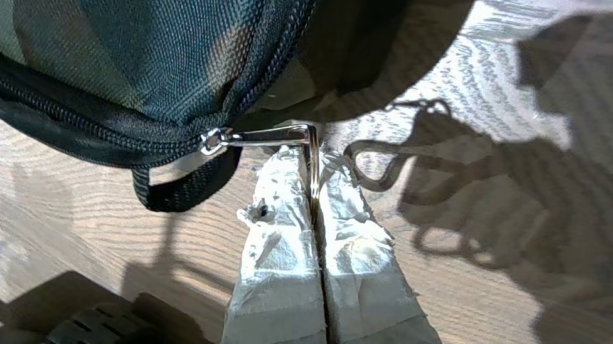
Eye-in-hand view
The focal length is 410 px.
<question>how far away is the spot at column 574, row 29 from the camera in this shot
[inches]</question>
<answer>roughly 8.9 in</answer>
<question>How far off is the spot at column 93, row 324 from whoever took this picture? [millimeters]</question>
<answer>roughly 337 mm</answer>
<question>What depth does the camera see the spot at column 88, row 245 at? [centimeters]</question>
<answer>roughly 41.3 cm</answer>
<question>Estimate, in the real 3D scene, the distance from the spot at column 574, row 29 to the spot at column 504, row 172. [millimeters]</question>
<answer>roughly 83 mm</answer>
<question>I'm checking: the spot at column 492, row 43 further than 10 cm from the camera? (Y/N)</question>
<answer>Y</answer>
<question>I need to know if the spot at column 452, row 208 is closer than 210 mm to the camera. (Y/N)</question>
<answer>N</answer>
